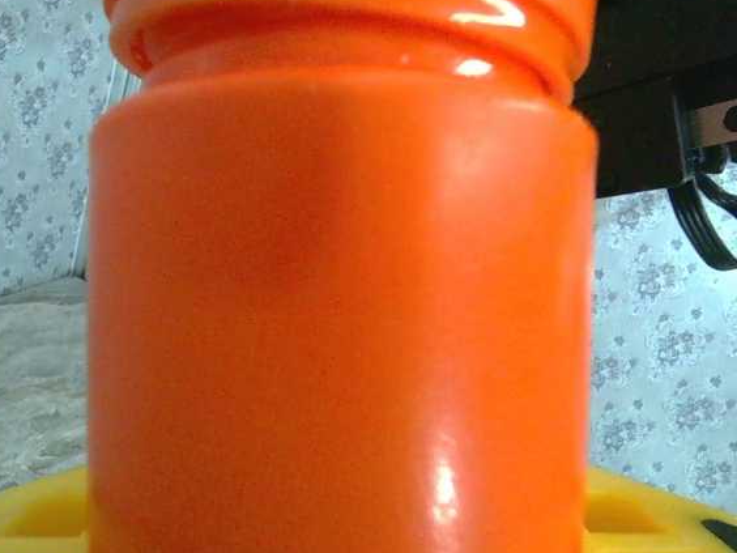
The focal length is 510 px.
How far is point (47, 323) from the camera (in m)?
0.61
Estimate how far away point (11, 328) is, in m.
0.57
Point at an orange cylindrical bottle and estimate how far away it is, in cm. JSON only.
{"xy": [340, 198], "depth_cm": 4.3}
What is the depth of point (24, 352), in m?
0.54
